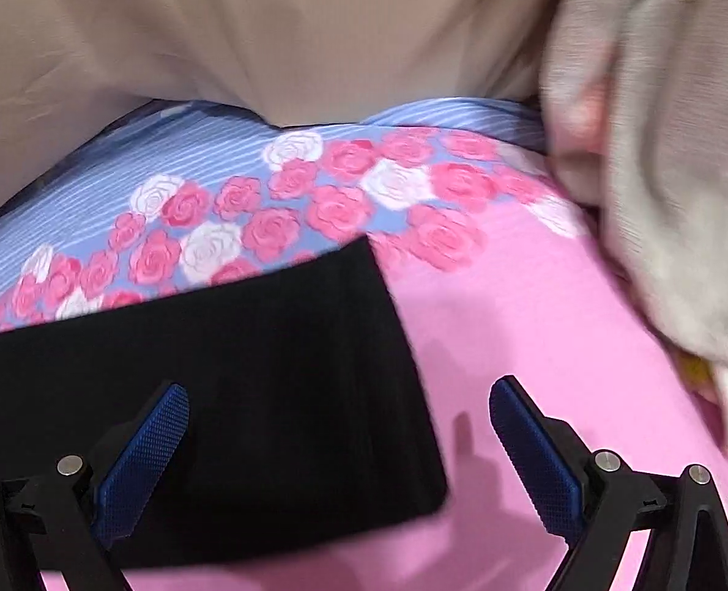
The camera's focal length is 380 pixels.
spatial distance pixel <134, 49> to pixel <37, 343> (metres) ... 0.19
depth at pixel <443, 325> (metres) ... 0.16
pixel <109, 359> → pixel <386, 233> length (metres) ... 0.15
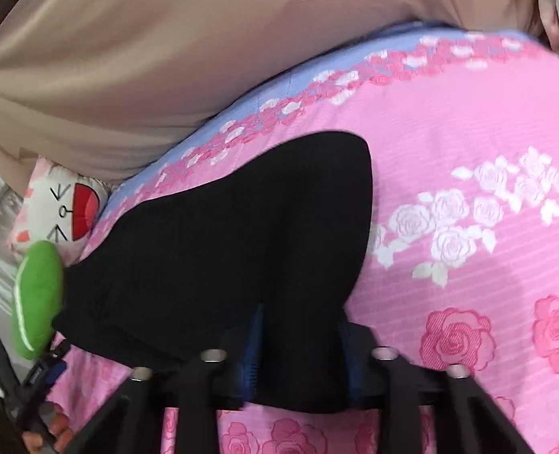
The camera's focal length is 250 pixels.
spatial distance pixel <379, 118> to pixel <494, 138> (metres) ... 0.12
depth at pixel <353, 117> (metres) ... 0.24
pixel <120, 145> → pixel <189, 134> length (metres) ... 0.21
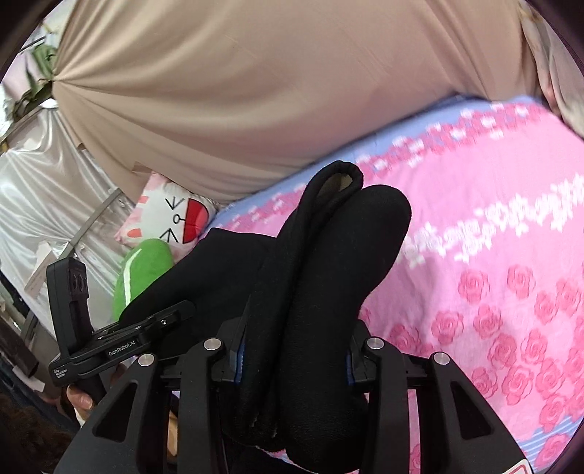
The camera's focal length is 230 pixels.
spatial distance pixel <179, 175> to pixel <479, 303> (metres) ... 0.98
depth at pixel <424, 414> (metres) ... 0.05
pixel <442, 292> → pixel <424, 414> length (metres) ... 0.18
